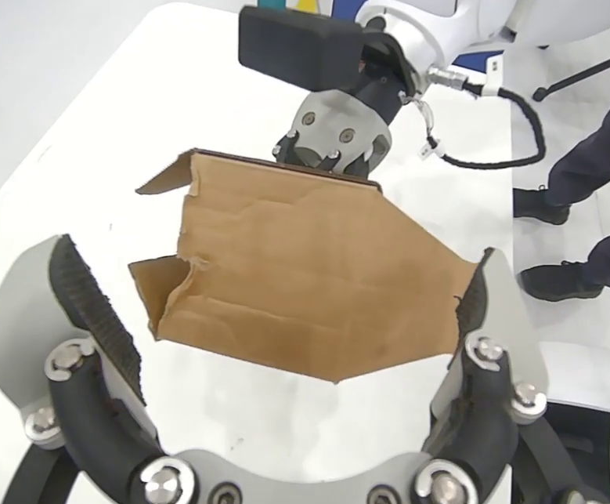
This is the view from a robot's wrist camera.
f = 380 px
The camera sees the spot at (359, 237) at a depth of 14 cm.
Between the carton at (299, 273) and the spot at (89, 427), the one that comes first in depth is the spot at (89, 427).
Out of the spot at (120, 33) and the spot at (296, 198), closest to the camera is the spot at (296, 198).
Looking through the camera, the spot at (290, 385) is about 35 cm away.
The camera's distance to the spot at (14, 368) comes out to 8 cm.
